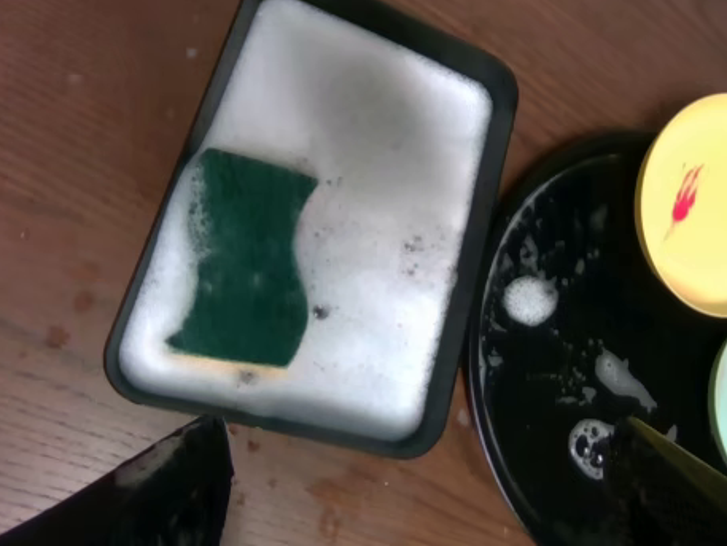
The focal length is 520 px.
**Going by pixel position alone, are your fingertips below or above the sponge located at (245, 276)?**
below

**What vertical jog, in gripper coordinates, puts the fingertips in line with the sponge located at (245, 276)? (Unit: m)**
down: 0.062 m

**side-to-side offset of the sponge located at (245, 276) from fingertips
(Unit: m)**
left: 0.096 m

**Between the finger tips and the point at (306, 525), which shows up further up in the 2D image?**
the finger tips

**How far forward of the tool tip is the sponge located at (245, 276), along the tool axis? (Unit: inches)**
about 7.2 in

